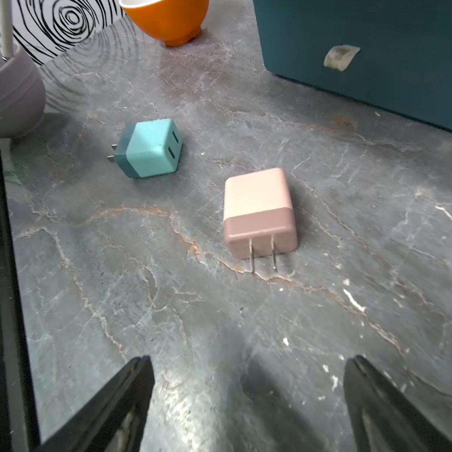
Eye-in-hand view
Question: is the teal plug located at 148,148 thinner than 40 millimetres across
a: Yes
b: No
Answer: b: No

